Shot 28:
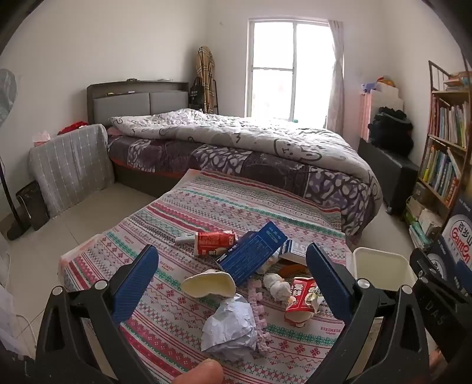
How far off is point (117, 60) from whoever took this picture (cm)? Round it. 124 cm.
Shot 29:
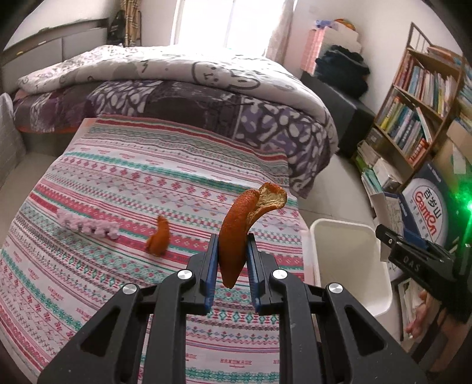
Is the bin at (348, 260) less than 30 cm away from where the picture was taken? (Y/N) N.
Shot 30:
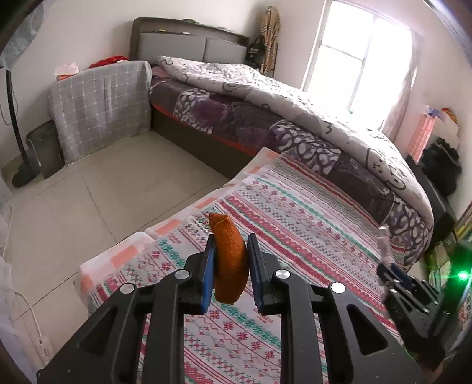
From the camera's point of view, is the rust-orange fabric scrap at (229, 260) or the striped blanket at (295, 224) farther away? The striped blanket.
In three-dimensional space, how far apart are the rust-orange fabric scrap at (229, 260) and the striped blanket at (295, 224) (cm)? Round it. 34 cm.
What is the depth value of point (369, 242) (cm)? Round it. 40 cm.
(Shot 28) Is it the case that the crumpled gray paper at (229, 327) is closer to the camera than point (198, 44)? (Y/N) Y.
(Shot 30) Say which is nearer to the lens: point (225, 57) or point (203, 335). Point (203, 335).
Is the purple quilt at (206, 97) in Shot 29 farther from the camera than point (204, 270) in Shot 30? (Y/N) Y.
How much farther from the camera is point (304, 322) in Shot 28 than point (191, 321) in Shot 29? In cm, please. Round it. 6 cm.
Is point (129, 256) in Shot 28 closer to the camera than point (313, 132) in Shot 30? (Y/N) Y.
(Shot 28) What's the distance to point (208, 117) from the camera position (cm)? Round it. 202 cm.
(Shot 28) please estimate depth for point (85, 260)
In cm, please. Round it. 32 cm.
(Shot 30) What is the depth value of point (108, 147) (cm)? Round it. 94 cm.
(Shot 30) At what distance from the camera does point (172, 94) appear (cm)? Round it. 87 cm.
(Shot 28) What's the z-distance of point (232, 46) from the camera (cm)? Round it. 220 cm.
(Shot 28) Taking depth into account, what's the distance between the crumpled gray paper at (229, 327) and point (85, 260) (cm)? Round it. 39 cm.
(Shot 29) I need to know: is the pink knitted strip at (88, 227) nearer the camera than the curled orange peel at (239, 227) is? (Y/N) N.
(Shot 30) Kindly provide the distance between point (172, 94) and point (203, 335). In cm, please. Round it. 107 cm.
